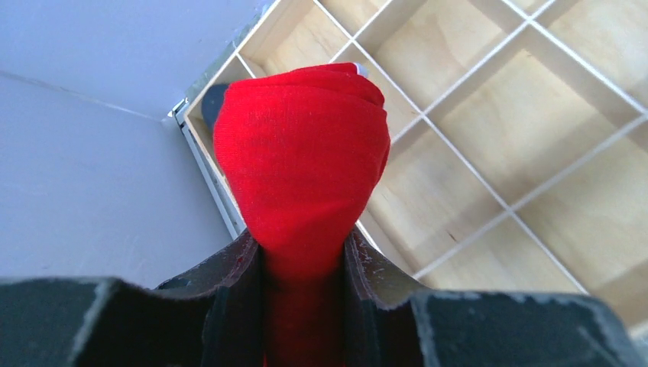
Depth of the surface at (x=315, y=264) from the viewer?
109 millimetres.
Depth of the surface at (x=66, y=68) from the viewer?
398 millimetres.
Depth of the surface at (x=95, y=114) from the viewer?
442 millimetres.
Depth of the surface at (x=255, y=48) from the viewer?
437 millimetres.
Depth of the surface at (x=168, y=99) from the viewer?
523 millimetres.
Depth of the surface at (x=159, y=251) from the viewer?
389 millimetres.
